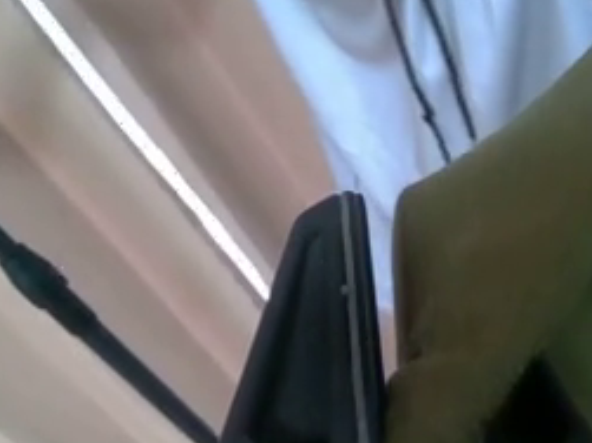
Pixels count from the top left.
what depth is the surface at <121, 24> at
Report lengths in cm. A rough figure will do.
82 cm
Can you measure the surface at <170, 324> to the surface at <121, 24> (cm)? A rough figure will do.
42 cm
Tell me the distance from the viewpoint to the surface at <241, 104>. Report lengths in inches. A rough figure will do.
37 in
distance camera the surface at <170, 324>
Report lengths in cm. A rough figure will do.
107 cm
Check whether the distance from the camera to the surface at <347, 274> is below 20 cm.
yep
